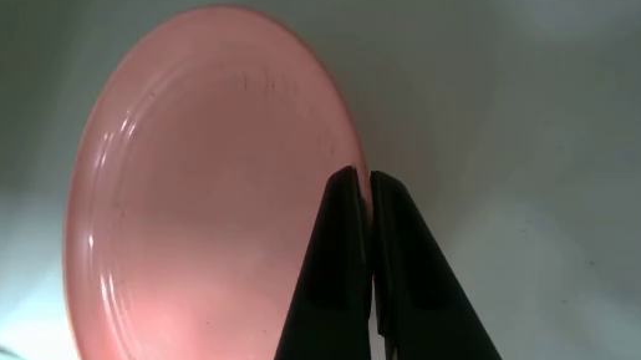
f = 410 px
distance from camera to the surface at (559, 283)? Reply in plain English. The surface at (559, 283) has a depth from the camera of 15.1 cm.
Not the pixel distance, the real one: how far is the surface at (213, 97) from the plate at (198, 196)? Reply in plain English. The actual distance between the surface at (213, 97) and the plate at (198, 196) is close to 4.3 cm.
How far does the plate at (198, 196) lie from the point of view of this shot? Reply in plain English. By my estimate, the plate at (198, 196) is 18.1 cm from the camera.
